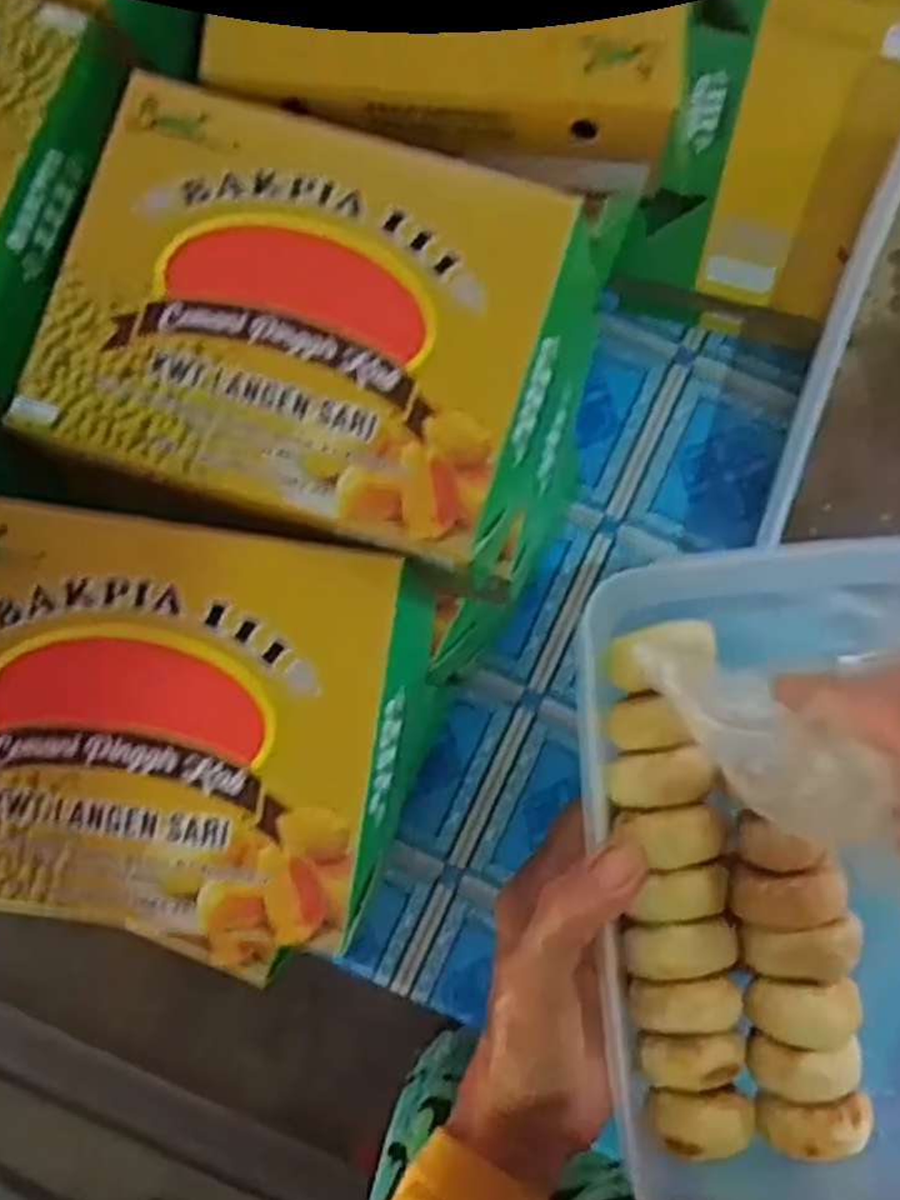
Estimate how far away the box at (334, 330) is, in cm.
33.7
